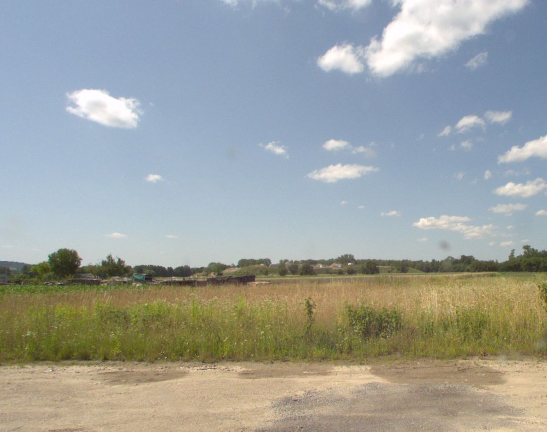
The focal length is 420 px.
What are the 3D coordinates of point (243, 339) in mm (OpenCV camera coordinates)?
(-582, 2514, 8682)

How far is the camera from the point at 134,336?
937 cm

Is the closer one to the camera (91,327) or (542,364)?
(542,364)

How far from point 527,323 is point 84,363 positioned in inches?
348

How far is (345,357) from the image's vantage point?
762 centimetres

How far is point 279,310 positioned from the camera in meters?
9.75

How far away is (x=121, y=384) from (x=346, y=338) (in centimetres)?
403

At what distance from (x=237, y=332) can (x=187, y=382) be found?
9.80 feet

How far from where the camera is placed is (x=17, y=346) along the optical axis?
31.6ft

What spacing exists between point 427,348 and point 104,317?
8.61m

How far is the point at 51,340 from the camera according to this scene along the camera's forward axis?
9634 mm

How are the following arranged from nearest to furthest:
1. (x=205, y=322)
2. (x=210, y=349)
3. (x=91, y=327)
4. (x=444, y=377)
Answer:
(x=444, y=377), (x=210, y=349), (x=205, y=322), (x=91, y=327)

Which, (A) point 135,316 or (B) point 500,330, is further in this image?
(A) point 135,316

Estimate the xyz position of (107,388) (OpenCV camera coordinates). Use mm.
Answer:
(-2402, 2547, 6526)

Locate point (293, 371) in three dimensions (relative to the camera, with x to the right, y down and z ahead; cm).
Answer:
(35, 261, 697)

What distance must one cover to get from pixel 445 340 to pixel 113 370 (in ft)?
20.4

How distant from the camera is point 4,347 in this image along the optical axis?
970cm

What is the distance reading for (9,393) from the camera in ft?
21.2

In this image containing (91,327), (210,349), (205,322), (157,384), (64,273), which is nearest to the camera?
(157,384)

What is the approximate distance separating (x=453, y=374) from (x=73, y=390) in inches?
225

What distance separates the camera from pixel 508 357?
21.8ft

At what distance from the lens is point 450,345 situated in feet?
24.3

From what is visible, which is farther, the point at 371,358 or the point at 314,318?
the point at 314,318
